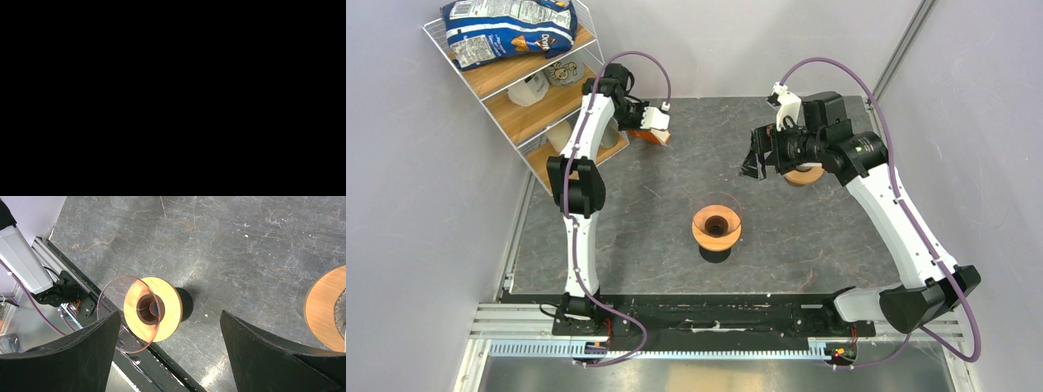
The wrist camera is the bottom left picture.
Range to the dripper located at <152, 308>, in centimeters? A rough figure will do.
35cm
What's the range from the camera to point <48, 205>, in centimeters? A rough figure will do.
66cm
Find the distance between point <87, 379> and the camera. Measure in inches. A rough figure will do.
4in
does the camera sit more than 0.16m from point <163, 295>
Yes
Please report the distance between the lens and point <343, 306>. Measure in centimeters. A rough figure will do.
18cm
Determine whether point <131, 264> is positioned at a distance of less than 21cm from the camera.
No
